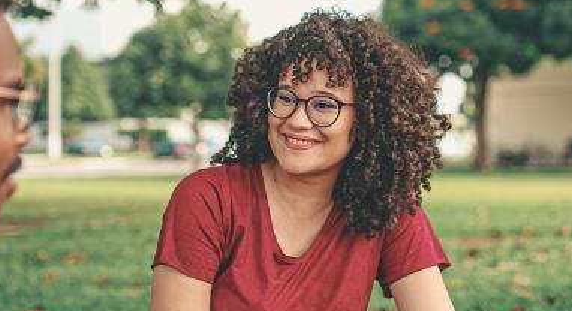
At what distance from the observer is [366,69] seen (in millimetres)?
2810

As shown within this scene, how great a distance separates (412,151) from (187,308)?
0.81m

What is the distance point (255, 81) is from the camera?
9.56ft

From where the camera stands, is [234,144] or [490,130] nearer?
[234,144]

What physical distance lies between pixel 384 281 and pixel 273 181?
0.44 m

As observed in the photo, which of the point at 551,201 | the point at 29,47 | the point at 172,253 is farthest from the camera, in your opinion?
the point at 29,47

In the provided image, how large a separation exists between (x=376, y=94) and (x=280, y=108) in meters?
0.30

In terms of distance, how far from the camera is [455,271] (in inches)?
306

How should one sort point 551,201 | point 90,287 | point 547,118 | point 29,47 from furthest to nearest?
1. point 29,47
2. point 547,118
3. point 551,201
4. point 90,287

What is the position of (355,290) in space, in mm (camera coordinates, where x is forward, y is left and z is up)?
(2725, -196, -379)

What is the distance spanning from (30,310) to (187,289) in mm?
3962

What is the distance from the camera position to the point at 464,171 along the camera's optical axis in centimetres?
3096

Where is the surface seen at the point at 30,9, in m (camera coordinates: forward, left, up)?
(11.05, 2.83, 1.63)

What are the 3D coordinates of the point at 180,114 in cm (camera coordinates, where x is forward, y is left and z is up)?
(5643, 602, 237)

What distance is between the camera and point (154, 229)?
11.8 meters

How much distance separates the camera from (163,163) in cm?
4589

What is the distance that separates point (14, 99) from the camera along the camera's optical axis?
1.53 meters

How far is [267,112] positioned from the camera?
286cm

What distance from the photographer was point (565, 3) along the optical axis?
28.9 m

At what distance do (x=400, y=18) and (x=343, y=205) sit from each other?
90.3ft

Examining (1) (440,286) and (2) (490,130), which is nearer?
(1) (440,286)

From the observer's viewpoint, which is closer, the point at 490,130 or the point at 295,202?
the point at 295,202

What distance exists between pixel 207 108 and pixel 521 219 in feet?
141
